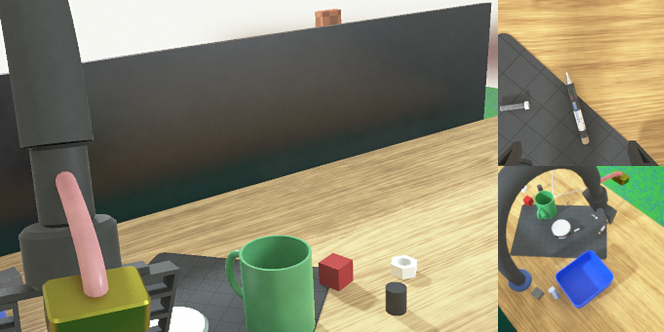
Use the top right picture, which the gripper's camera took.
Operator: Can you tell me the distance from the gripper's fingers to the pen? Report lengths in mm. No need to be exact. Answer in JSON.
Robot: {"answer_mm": 71}
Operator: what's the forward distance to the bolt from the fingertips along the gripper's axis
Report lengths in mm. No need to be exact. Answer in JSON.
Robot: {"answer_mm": 67}
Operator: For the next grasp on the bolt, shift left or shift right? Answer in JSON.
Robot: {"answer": "left"}
